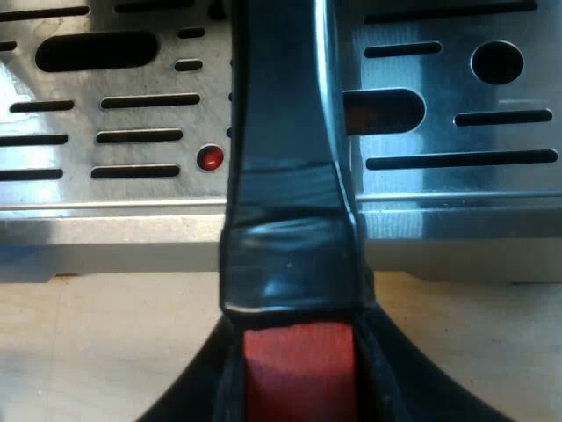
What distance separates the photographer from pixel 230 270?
0.09 m

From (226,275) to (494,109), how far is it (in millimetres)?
144

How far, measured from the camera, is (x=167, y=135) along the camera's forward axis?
217mm

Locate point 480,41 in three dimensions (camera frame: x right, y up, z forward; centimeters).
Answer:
(7.3, 6.8, 20.7)

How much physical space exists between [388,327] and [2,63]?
0.22m

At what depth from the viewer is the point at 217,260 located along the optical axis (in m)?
0.22

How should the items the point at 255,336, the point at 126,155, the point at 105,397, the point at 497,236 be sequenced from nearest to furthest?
the point at 255,336
the point at 497,236
the point at 126,155
the point at 105,397

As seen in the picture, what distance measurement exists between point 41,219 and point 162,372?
86 mm

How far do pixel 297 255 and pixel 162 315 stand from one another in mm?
176

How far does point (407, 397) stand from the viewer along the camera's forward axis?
0.07m

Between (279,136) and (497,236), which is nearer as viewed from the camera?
(279,136)

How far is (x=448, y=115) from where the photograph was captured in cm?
20.0

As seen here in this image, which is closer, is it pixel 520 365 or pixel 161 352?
pixel 520 365

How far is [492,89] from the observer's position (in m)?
0.20

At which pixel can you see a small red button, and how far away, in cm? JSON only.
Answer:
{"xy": [209, 157], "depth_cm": 21.2}

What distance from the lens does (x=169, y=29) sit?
0.23 m

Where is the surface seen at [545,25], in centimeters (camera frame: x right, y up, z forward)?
(9.7, 7.4, 20.5)

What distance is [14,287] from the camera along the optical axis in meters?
0.27
